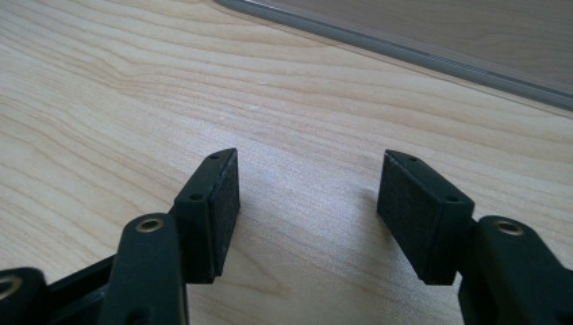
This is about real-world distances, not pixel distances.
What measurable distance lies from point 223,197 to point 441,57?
128 millimetres

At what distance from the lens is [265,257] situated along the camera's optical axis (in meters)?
0.10

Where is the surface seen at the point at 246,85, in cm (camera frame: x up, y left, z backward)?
(3.5, 1.8, -13.5)

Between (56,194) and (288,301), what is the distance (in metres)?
0.09

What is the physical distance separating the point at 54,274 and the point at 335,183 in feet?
0.33

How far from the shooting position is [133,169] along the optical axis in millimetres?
114

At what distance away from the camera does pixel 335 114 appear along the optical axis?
0.418 feet

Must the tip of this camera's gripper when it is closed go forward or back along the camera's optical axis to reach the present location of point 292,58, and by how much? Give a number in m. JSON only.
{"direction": "forward", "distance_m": 0.032}

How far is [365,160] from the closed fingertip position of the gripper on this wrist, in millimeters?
24

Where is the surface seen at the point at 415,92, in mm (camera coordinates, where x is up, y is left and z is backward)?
(32, -59, -133)

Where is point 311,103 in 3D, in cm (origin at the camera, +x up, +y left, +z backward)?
(2.6, -1.1, -13.0)

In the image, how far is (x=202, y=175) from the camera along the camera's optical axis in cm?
7.5

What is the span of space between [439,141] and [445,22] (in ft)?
0.26

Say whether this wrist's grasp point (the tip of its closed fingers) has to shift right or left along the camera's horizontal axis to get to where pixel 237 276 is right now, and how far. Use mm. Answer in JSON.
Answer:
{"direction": "left", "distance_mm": 25}

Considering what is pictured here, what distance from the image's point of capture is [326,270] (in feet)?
0.31

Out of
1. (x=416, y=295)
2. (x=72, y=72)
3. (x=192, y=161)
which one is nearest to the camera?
(x=416, y=295)

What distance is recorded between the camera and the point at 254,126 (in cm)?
12.4

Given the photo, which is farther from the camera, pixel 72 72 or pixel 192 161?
pixel 72 72

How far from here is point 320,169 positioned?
11.4 cm

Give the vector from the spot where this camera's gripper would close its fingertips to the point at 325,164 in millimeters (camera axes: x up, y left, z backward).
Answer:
(6, -6, -3)

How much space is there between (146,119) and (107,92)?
0.03m

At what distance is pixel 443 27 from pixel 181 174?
0.15 metres

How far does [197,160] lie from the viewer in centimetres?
11.6

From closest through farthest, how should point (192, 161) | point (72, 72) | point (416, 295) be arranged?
1. point (416, 295)
2. point (192, 161)
3. point (72, 72)

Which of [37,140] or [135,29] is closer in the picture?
[37,140]

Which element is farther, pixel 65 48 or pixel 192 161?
pixel 65 48

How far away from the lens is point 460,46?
0.15 m
